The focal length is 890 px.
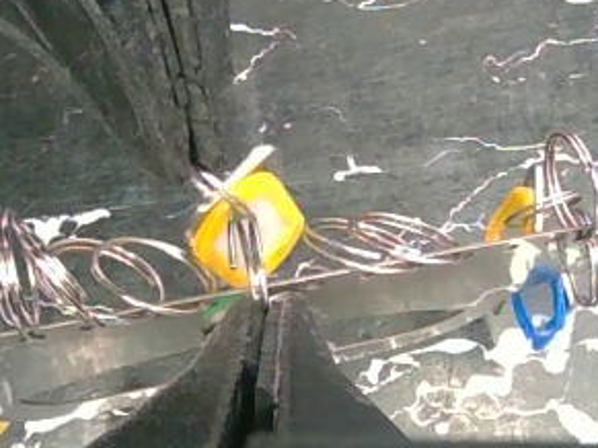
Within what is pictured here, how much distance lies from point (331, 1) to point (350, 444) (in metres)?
0.306

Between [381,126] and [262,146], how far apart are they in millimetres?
43

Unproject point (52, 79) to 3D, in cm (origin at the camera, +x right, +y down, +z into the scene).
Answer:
(-8.9, -5.2, 32.3)

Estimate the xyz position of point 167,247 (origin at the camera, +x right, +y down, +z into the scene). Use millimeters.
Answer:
(-44, 8, 299)

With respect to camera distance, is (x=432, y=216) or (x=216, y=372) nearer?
(x=216, y=372)

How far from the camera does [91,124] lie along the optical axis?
0.318 meters

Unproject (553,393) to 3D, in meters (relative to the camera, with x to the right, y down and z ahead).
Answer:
(0.083, 0.055, 0.289)

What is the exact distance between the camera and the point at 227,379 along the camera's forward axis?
10.4 cm

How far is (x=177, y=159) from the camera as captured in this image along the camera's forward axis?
0.143 m

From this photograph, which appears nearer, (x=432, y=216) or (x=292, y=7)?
(x=432, y=216)

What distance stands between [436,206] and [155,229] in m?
0.097

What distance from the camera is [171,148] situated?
14.0 centimetres

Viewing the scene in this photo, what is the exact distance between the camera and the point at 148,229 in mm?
308

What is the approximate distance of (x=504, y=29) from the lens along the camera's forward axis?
0.322 metres

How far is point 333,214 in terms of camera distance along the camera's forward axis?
12.07 inches

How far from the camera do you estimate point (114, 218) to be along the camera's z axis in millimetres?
309

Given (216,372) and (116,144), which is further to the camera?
(116,144)

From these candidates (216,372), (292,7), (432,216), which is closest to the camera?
(216,372)

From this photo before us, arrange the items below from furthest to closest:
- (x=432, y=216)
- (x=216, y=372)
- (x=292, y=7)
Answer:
1. (x=292, y=7)
2. (x=432, y=216)
3. (x=216, y=372)

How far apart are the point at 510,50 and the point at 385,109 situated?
0.168 ft

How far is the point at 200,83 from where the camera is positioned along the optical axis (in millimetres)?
135

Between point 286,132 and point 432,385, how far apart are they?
0.329 ft

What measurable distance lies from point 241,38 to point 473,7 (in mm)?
86
